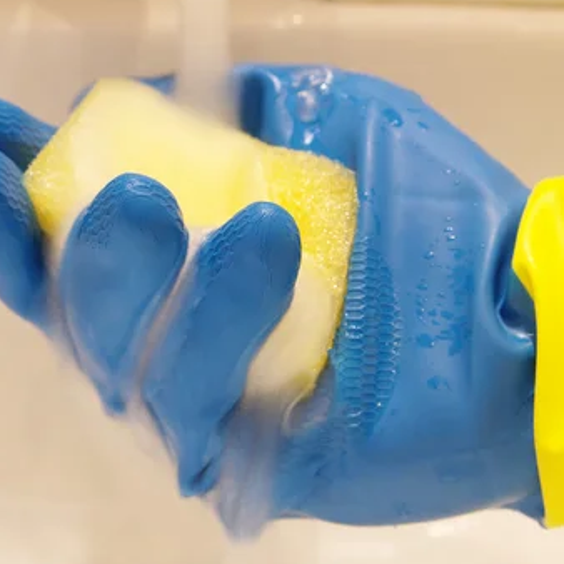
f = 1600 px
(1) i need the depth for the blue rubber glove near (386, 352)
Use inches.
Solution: Close to 16.9 in.
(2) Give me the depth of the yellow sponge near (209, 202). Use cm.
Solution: About 45.0 cm.
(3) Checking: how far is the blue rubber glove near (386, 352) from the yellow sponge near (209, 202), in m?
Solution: About 0.066 m, straight-line.
